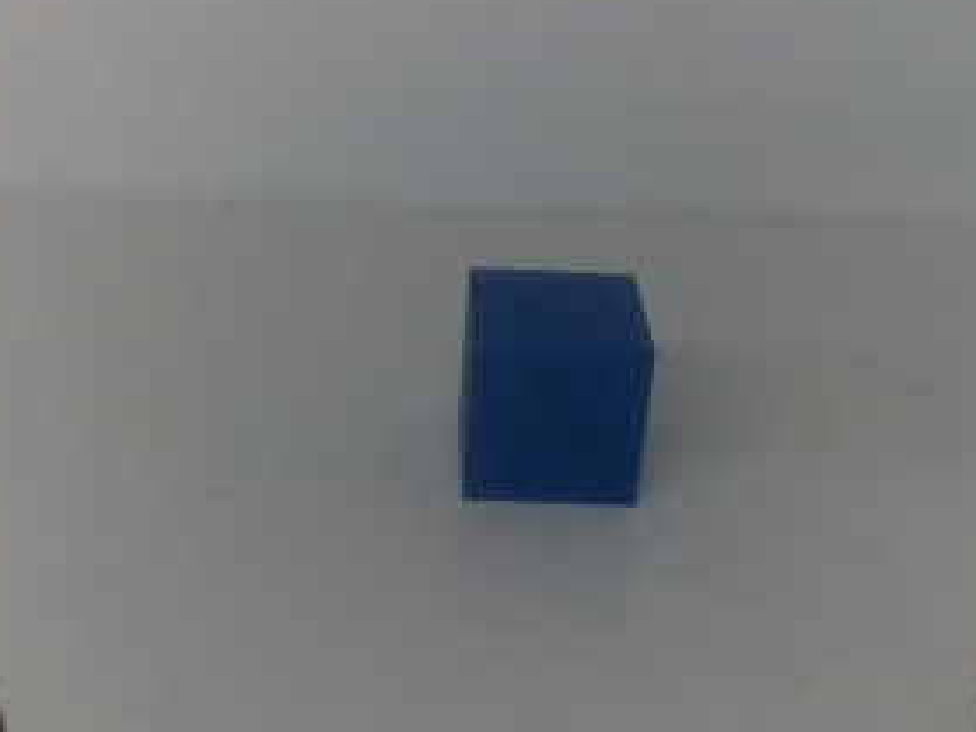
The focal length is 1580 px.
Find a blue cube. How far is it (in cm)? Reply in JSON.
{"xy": [554, 394], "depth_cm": 44.1}
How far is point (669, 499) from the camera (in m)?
0.470
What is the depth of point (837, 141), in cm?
64.5
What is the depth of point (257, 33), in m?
0.615
